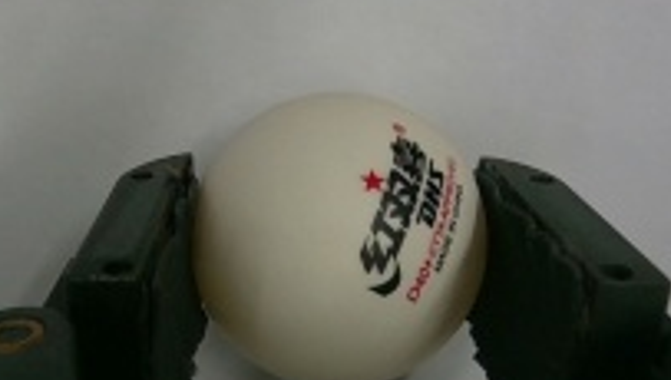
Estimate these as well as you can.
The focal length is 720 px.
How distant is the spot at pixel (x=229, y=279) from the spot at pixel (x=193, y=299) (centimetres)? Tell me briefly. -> 0.9 cm
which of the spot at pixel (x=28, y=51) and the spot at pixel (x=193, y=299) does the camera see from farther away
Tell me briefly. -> The spot at pixel (x=28, y=51) is farther.
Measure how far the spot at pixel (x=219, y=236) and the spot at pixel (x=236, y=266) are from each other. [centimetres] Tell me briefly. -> About 0.5 cm, straight-line.
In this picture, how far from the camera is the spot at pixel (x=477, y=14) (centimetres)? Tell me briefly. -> Around 13.2 cm.
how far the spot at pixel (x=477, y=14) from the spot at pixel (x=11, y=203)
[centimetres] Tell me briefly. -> Just about 8.8 cm.
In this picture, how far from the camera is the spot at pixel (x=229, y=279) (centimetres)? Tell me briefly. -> Close to 8.8 cm.
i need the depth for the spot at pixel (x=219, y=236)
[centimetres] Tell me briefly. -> Depth: 8.9 cm.
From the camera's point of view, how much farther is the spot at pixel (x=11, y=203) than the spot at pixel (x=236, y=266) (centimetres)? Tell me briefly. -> That's about 3.1 cm.
